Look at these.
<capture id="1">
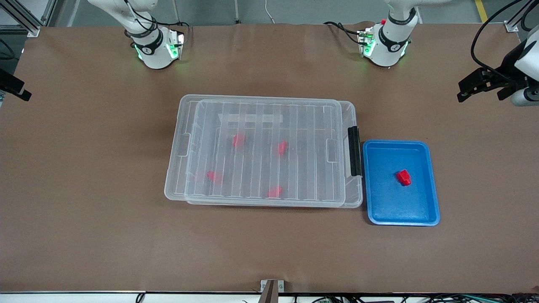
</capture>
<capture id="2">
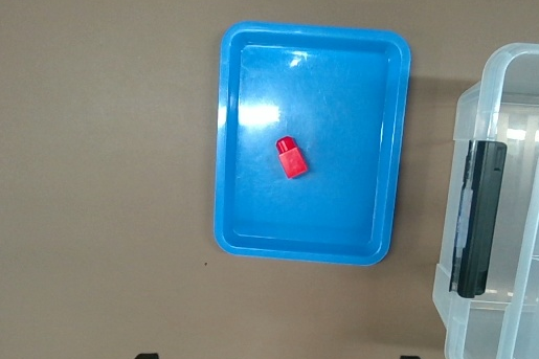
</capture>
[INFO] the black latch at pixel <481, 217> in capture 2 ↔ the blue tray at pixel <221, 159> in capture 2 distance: 14 inches
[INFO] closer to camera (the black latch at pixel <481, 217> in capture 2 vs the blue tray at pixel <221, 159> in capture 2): The black latch
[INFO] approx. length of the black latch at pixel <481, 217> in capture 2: 7 inches
